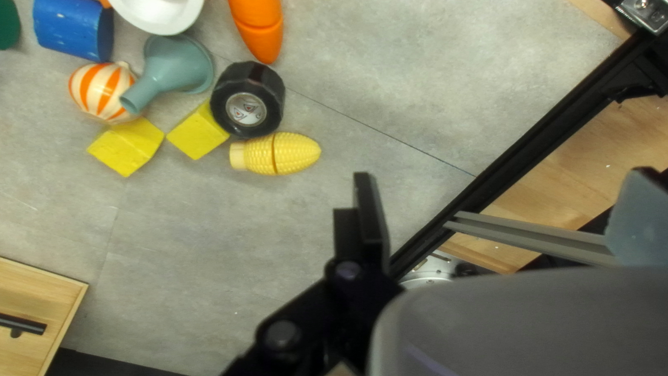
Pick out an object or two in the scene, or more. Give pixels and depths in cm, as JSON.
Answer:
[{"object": "carrot", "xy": [257, 13], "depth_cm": 28.4}]

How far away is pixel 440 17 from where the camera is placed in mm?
312

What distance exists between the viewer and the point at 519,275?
0.082 meters

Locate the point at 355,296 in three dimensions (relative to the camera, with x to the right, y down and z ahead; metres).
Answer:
(0.005, 0.025, 0.099)

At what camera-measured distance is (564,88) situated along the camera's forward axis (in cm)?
34.8

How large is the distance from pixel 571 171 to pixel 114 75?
40.2cm

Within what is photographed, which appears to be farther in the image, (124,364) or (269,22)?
(124,364)

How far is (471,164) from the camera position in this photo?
41.0 cm

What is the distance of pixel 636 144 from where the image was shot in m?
0.380

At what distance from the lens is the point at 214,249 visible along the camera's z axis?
522mm

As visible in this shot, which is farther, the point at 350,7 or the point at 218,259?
the point at 218,259

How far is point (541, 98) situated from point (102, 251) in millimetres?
515

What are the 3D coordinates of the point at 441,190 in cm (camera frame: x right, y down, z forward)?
(10.9, 0.3, 43.6)

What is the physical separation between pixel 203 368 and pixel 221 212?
43.8 centimetres

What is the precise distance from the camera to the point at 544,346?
0.224 feet

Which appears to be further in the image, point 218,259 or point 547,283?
point 218,259

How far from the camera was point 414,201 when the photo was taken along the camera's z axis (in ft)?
1.468

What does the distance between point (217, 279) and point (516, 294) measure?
535mm
